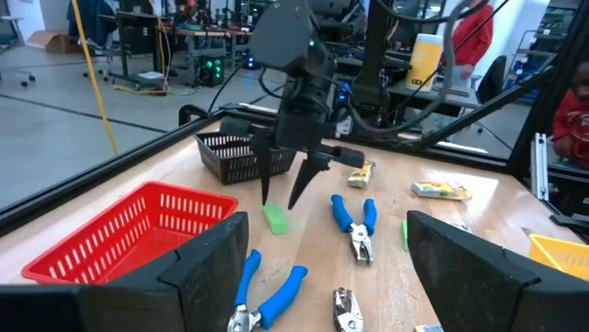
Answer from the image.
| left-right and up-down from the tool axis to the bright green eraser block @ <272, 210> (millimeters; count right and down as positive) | -44, 136 |
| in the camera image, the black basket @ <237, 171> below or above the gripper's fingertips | above |
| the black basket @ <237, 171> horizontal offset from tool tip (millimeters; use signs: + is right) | -103 |
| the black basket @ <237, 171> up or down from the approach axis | down |
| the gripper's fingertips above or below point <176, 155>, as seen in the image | below |
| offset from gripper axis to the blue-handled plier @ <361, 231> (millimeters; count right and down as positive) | 70, 145 |
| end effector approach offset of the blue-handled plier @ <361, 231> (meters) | 0.232 |
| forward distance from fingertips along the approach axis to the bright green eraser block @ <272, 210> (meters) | 0.269 |
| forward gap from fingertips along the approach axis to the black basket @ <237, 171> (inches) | 13.4 |
